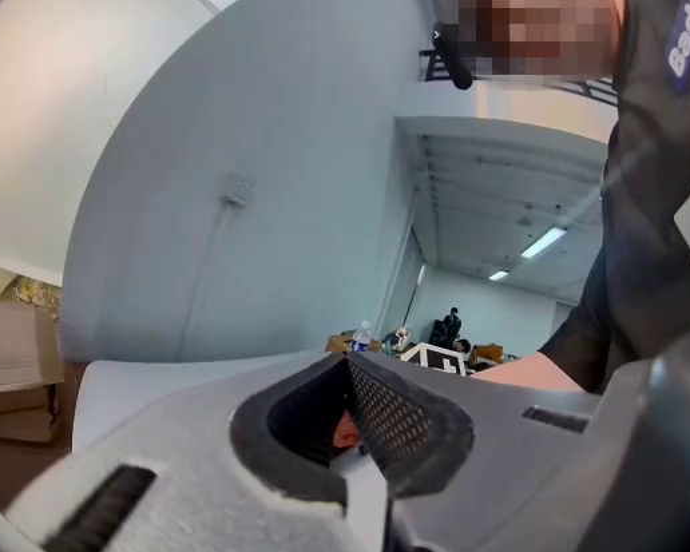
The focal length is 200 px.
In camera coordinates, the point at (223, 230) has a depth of 52.9 centimetres.
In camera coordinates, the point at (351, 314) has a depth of 148.9 centimetres.
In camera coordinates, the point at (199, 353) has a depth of 54.5 centimetres.
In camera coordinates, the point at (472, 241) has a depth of 336.2 centimetres.
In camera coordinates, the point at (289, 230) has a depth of 75.6 centimetres.
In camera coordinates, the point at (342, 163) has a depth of 91.8 centimetres.
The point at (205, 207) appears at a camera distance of 45.9 centimetres.
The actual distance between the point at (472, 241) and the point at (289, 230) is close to 370.8 centimetres.
